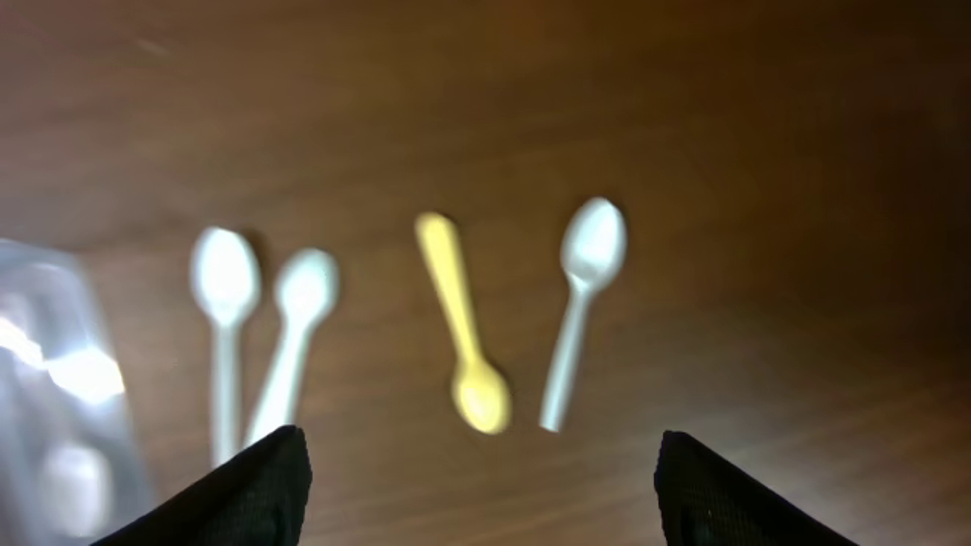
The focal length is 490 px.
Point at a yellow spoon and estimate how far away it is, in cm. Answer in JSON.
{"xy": [480, 392], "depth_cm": 35.1}
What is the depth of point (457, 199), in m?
0.358
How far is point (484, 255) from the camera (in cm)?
35.8
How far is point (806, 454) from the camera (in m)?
0.372
